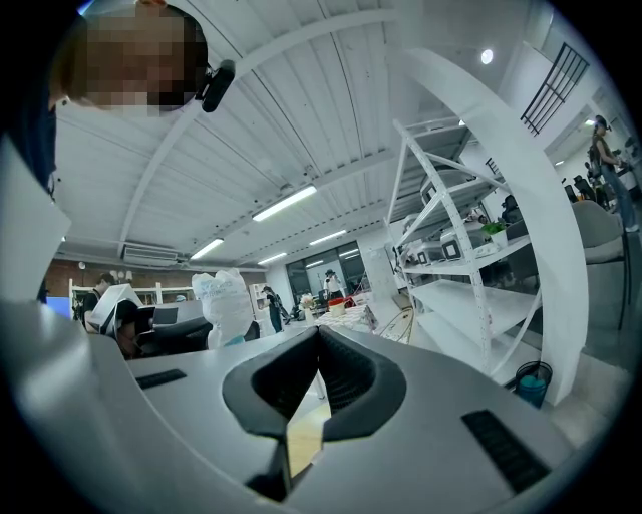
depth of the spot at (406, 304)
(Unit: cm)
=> Estimated at 342.4 centimetres.
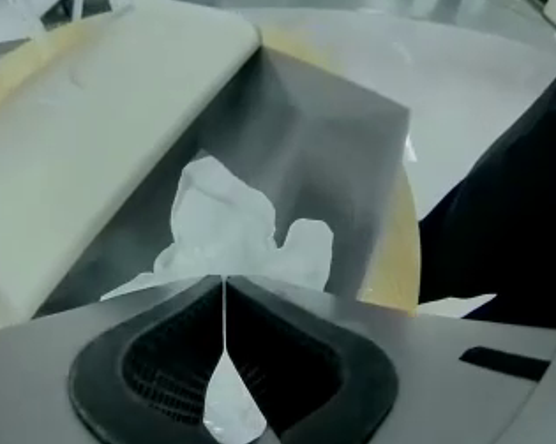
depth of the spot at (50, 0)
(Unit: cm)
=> Estimated at 49.8 centimetres.
